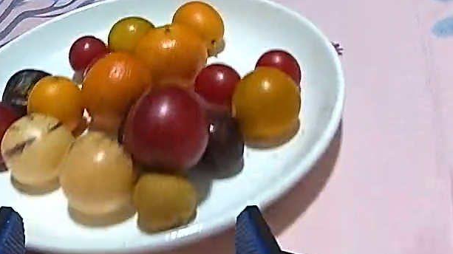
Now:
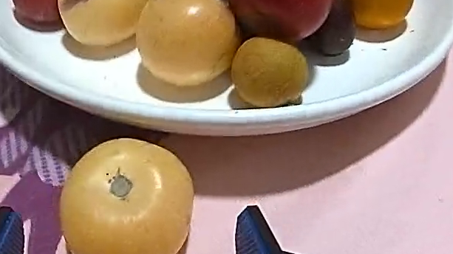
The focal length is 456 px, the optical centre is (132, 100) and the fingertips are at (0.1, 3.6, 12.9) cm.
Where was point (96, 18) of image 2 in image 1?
[32, 162]
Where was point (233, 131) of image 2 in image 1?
[134, 253]
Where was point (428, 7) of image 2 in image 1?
[317, 107]
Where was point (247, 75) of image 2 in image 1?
[143, 206]
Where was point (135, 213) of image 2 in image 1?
out of view
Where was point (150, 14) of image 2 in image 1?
[68, 161]
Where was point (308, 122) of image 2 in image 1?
[197, 237]
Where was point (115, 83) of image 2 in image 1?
[48, 218]
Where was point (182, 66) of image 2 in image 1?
[95, 202]
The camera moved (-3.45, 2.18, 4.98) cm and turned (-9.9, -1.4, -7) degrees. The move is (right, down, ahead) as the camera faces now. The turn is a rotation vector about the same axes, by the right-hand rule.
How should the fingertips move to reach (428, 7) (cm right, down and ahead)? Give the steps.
In image 1: (317, 107)
Lens distortion: too large to triangulate
Depth: about 18.5 cm
Right of the camera: about 14.5 cm
Down from the camera: about -4.6 cm
From the fingertips = (right, down, depth) - fingertips = (14.5, -4.6, 18.5) - (0.1, 3.6, 12.9) = (14.4, -8.2, 5.6) cm
Between the fingers? no
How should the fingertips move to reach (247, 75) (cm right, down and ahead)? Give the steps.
In image 1: (143, 206)
Lens distortion: small
With the camera's turn undone = (143, 206) rotated by (9.9, 1.4, 7) degrees = (146, 127)
Disparity in x = 146 - 247 = -101 px
Pixels from centre = 146 - 132 = 14 px
Depth = (focal length * move right - pixels from centre * move ahead) / disparity = (456 * (-3.45) - 14 * 4.98) / (-101) = (-1573.2 - 69.72) / (-101) = -1642.92 / (-101) = 16.3 cm
Right of the camera = (x - centre x) * depth / focal length = (247 - 132) * 16.3 / 456 = 4.1 cm
Down from the camera = (y - centre y) * depth / focal length = (75 - 100) * 16.3 / 456 = -0.9 cm
From the fingertips = (right, down, depth) - fingertips = (4.1, -0.9, 16.3) - (0.1, 3.6, 12.9) = (4.0, -4.5, 3.4) cm
Between the fingers? no
